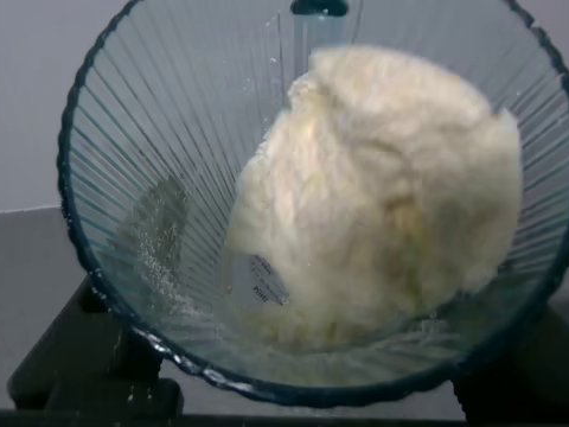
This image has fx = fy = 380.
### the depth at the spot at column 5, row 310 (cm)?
~57.7 cm

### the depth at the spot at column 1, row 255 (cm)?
~67.7 cm

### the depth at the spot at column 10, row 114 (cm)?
~58.5 cm

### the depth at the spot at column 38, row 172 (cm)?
~66.1 cm

